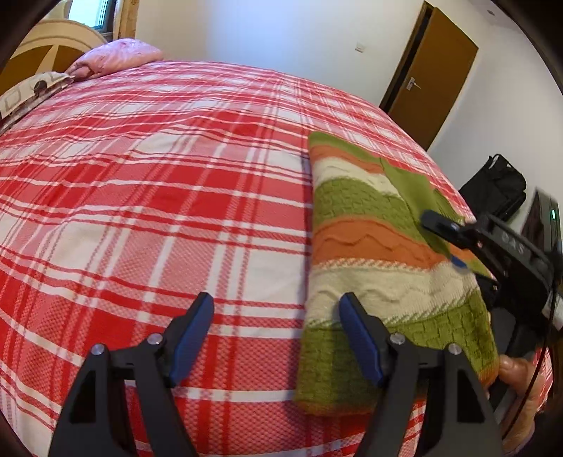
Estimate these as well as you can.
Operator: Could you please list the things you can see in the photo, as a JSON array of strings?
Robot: ["bed", "red and white plaid bedspread", "striped knitted garment", "pink pillow", "door", "black bag", "black gripper", "hand"]
Operator: Estimate the distance from the camera to the surface at (256, 266).
Robot: 0.150 m.
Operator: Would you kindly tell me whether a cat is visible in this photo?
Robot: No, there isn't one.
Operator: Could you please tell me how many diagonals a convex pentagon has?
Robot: Five diagonals
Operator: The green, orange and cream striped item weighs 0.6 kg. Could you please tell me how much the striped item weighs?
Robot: 0.6 kg
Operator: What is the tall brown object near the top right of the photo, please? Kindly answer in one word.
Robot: Door
